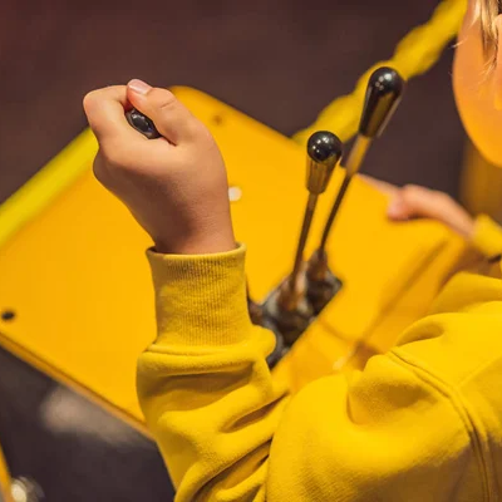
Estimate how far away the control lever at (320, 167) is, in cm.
65.0
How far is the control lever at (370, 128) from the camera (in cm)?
52.5
